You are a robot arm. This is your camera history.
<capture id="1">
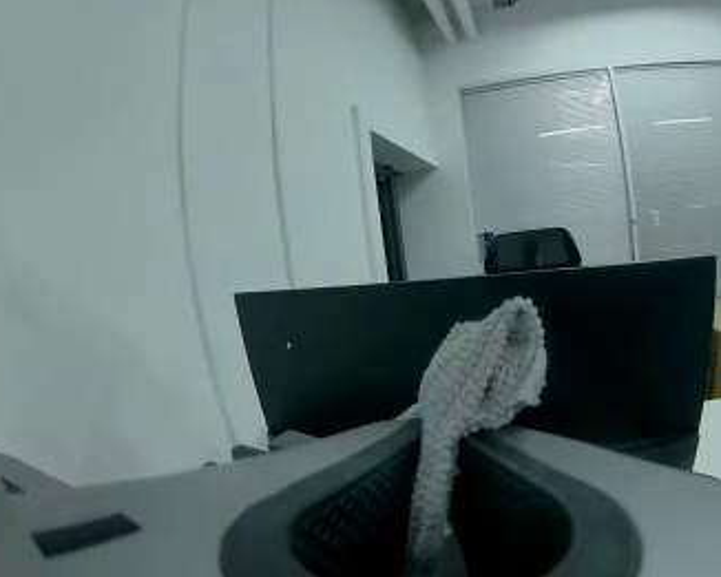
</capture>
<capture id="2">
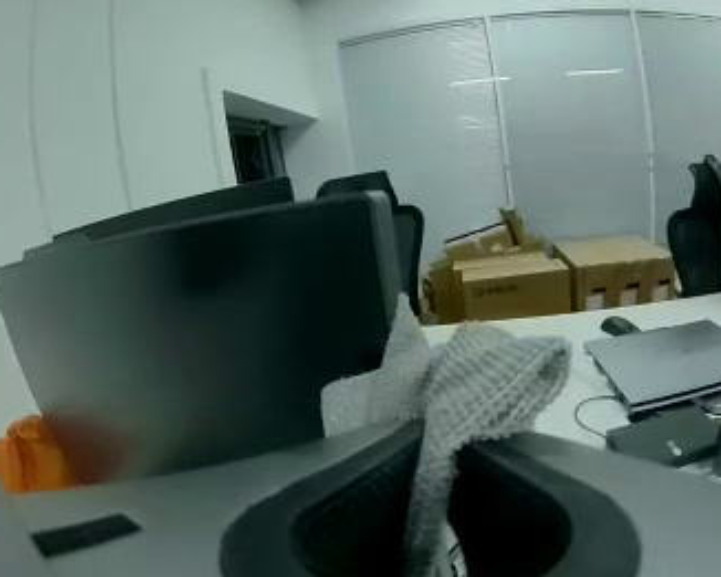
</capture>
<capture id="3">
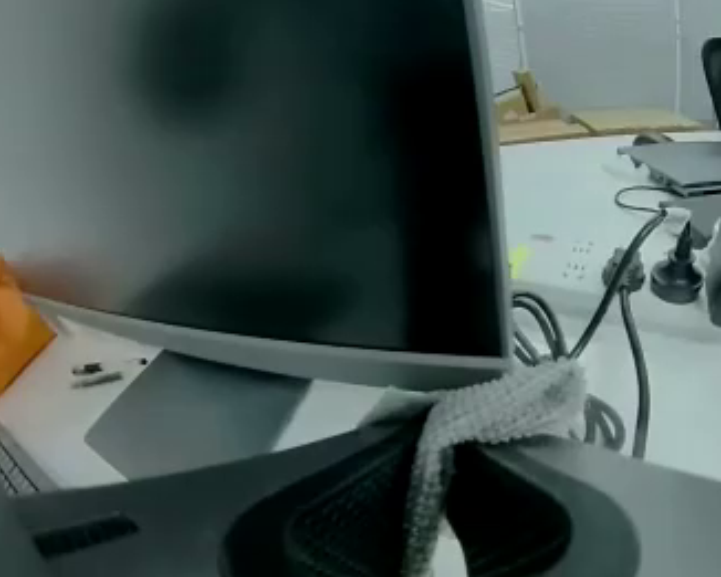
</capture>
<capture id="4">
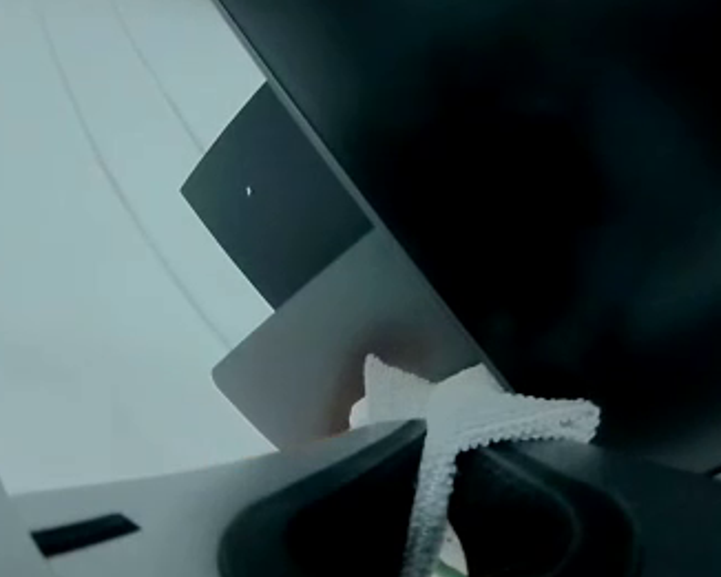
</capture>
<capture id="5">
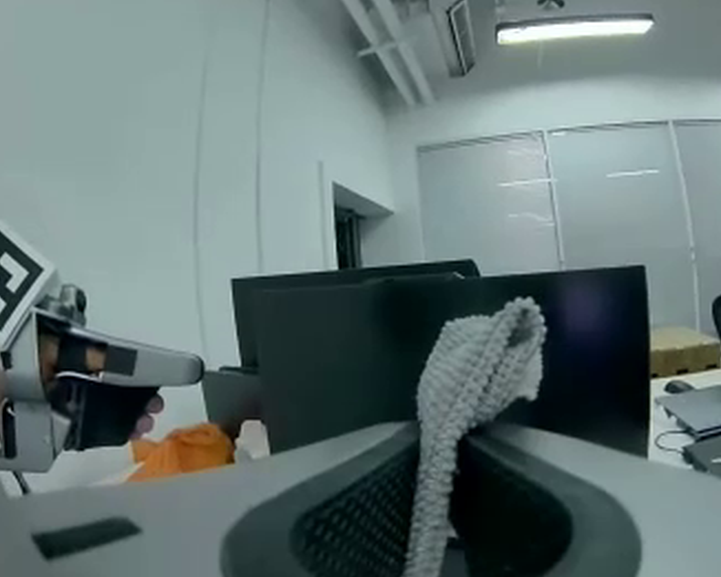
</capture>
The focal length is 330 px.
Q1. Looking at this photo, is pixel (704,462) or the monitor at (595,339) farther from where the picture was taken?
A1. pixel (704,462)

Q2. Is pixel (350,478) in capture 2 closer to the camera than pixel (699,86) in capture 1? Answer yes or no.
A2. yes

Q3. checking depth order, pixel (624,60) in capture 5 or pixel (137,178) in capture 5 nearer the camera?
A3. pixel (137,178) in capture 5

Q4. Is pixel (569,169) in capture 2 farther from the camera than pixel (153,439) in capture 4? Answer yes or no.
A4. yes

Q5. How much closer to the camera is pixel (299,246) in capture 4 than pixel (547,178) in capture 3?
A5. 0.13 m

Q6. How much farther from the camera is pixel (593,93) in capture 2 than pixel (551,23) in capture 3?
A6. 0.24 m

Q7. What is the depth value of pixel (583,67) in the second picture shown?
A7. 1.82 m

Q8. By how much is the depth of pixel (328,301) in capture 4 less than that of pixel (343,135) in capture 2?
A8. 2.28 m

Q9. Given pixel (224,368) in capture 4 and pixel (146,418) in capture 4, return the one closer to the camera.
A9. pixel (224,368) in capture 4

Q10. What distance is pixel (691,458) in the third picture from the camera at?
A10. 0.12 m

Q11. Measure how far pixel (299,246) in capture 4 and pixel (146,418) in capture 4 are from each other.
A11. 0.40 m

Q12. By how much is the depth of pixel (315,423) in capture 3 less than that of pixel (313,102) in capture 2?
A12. 2.22 m

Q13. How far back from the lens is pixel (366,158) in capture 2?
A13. 2.58 m

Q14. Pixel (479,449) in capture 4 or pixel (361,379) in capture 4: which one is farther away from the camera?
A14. pixel (361,379) in capture 4

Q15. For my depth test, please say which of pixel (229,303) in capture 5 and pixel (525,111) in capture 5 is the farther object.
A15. pixel (525,111) in capture 5

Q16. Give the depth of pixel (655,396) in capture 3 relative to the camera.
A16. 0.16 m

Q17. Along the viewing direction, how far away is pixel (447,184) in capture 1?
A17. 2.45 m

